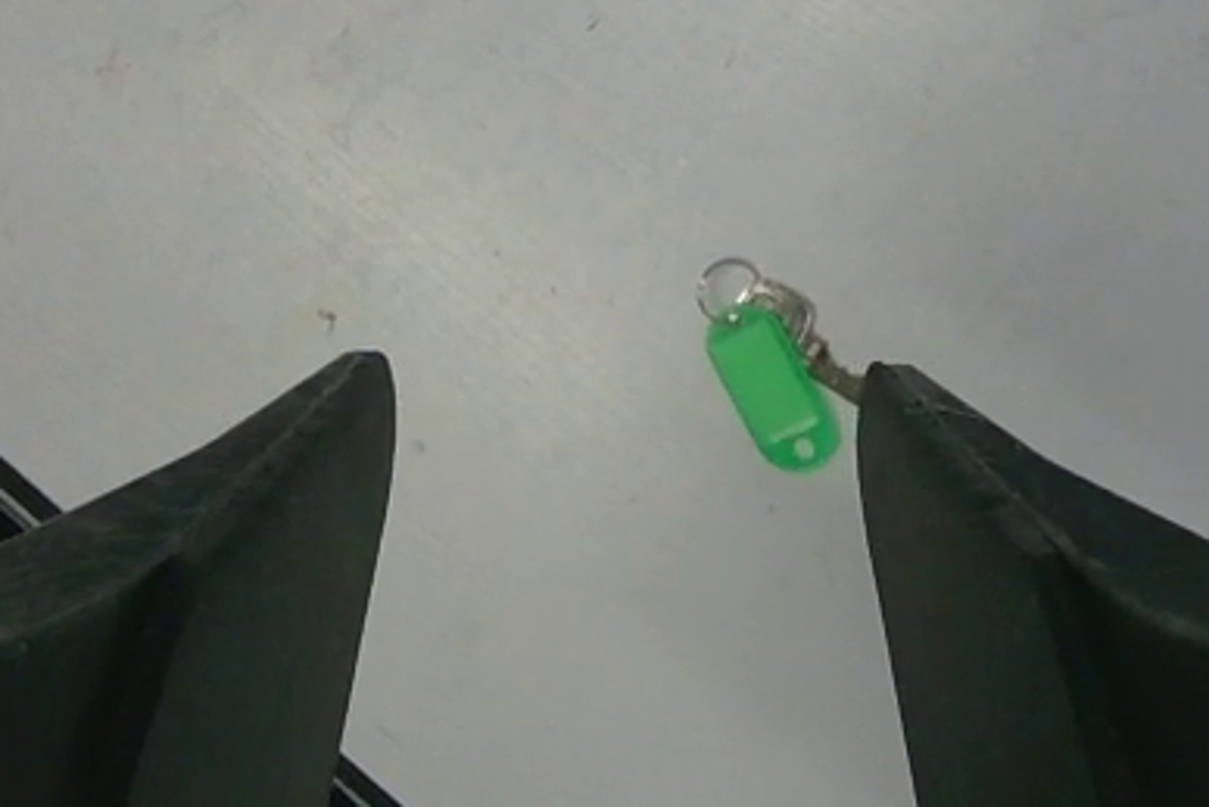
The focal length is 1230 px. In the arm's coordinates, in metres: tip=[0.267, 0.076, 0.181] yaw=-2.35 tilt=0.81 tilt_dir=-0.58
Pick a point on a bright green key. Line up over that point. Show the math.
Bright green key: at (755, 356)
Where the gripper would land: (771, 255)
Gap right in the picture ≈ -0.003 m
Gap up in the picture ≈ -0.027 m
Picture right, in the arm's axes = (cos(yaw), sin(yaw)) = (cos(-2.35), sin(-2.35)) = (-0.703, -0.711)
Picture up, in the arm's axes = (-sin(yaw), cos(yaw)) = (0.711, -0.703)
Move = gap right × picture right + gap up × picture up = -0.003 × (-0.703, -0.711) + (-0.027) × (0.711, -0.703) = (-0.017, 0.021) m
New position = tip + move = (0.267, 0.076) + (-0.017, 0.021) = (0.250, 0.097) m
Distance to move = √((-0.017)² + 0.021²) = 0.027 m
Lined up already (within 0.02 m)? 0.027 ≥ 0.02, so no
